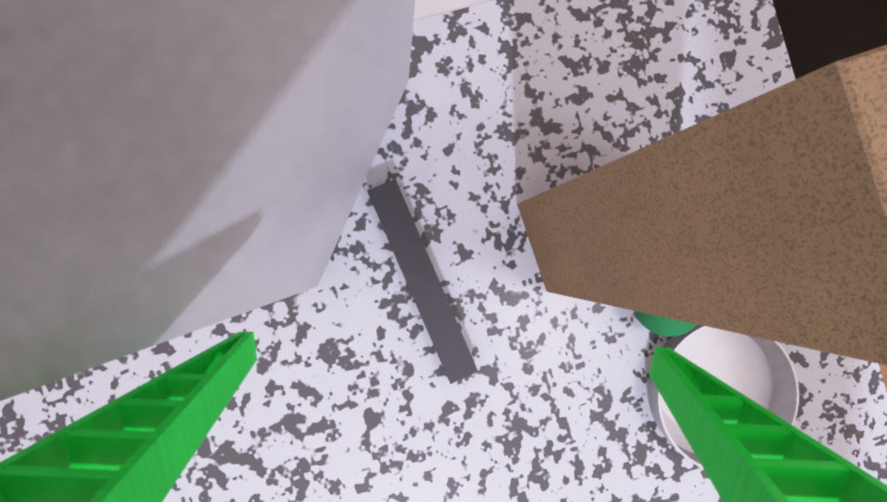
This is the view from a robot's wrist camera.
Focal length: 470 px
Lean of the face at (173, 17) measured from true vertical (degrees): 0°
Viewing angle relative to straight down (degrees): 6°
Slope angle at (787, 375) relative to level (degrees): 82°
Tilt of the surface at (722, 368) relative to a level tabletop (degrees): 0°
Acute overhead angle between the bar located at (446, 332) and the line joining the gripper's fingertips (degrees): 65°
